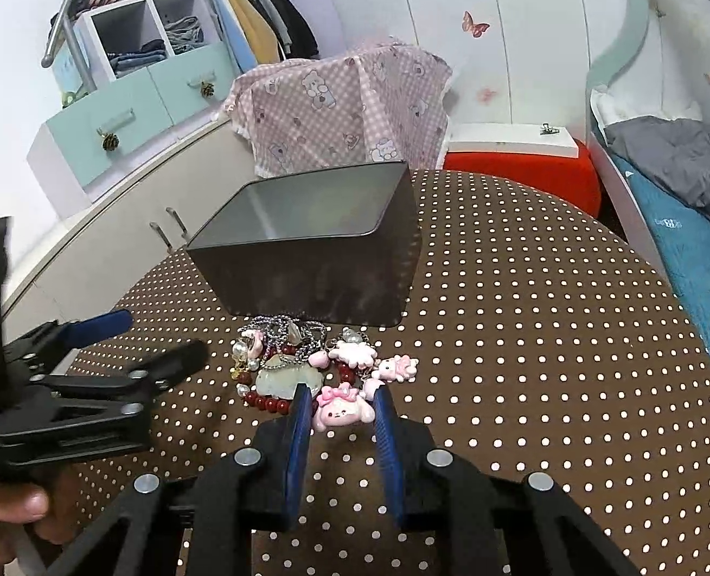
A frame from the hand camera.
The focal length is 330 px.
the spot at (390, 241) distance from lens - 184 millimetres.
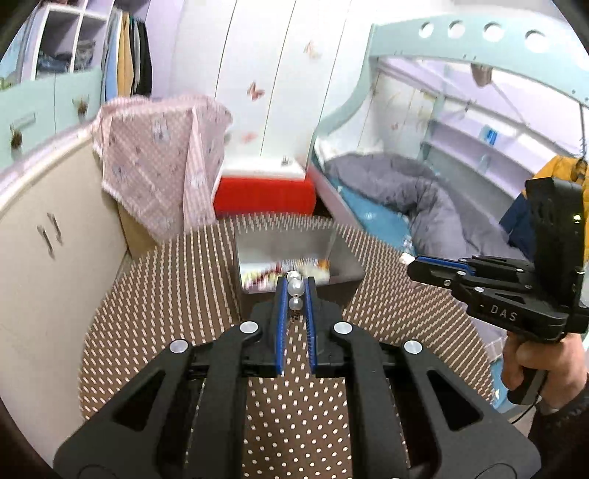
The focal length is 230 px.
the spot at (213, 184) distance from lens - 1288 millimetres.
